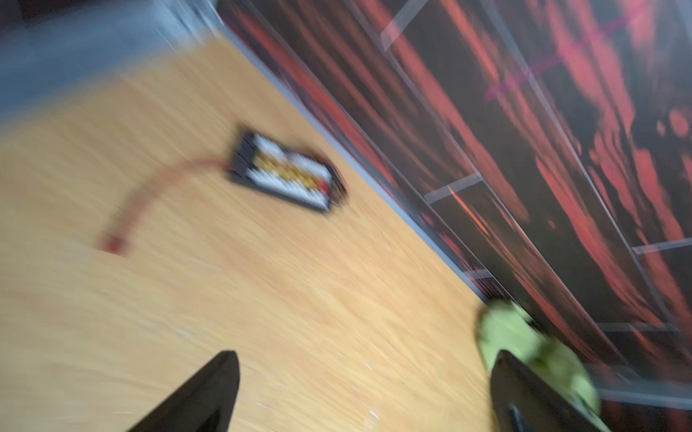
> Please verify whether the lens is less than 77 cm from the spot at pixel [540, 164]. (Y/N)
Y
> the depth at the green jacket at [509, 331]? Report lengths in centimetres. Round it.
approximately 51 cm
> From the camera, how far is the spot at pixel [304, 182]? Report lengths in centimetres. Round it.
approximately 36 cm
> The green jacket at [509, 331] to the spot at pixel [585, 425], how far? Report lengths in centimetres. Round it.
approximately 56 cm
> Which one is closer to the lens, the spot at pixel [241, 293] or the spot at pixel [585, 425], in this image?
the spot at pixel [585, 425]
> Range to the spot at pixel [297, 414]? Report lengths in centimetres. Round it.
approximately 29 cm
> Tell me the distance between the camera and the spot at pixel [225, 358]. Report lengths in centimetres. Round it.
approximately 8 cm
